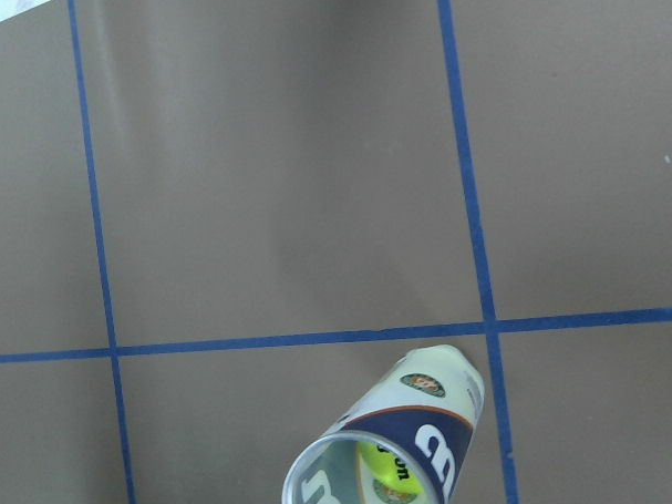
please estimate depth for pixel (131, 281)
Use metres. I'd estimate 0.560 metres.
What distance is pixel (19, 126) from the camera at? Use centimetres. Pixel (19, 126) sits about 61.2 centimetres away.
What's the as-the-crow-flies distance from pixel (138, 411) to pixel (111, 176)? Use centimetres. About 26.1 centimetres apart.
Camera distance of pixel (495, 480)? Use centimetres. Somewhere near 42.4 centimetres.
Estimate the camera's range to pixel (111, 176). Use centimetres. The depth is 56.2 centimetres.
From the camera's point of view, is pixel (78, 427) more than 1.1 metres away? no
